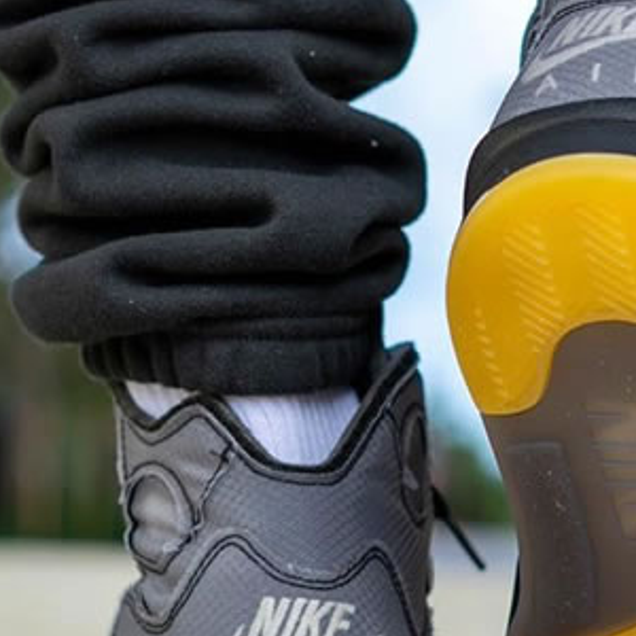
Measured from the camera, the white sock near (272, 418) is 95.8 centimetres away.
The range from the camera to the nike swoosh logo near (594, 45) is 90.4 centimetres.
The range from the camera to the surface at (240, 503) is 94.2 centimetres.
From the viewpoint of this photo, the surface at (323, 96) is 92.8 centimetres away.
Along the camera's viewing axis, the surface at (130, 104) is 91.7 centimetres out.
